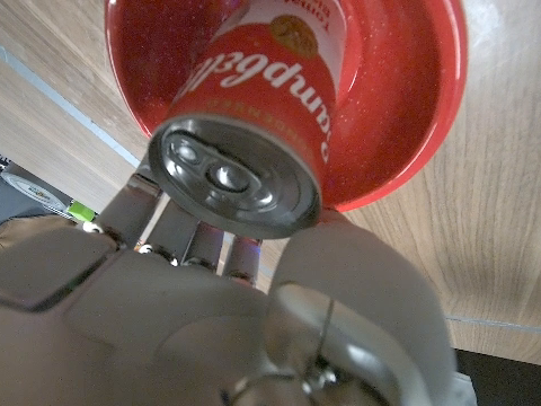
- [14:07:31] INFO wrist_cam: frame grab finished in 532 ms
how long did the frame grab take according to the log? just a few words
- it took 532 ms
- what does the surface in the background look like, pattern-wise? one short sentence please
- it has a light wood grain pattern with fine streaks.
- How much distance separates the camera from the bowl at (429, 134) in centimetres? A rough figure will do. Don't use digits.
- twelve centimetres
- What is the distance between the bowl at (429, 134) and pixel (526, 311), measured point to point in centimetres? A rough figure will do. Don't use digits.
- thirty-nine centimetres
- Next, the distance between pixel (431, 238) and pixel (390, 59). (in centimetres) A rough figure will do. Don't use digits.
- twenty centimetres
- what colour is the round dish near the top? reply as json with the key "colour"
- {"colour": "red"}
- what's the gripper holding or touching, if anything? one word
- can
